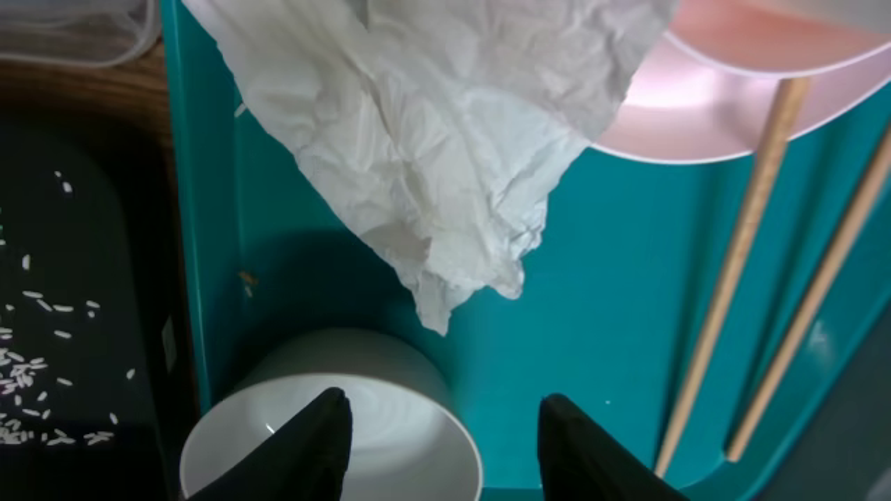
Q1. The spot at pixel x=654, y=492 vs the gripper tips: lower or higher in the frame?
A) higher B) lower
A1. B

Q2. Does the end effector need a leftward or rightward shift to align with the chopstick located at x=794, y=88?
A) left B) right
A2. B

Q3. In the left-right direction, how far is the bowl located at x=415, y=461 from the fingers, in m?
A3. Left: 0.015 metres

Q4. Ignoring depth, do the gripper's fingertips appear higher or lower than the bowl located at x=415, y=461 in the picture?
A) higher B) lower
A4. A

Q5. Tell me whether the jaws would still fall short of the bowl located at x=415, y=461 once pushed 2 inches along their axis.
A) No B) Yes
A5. B

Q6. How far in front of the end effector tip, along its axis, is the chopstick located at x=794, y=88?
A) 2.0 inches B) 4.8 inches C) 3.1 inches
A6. C

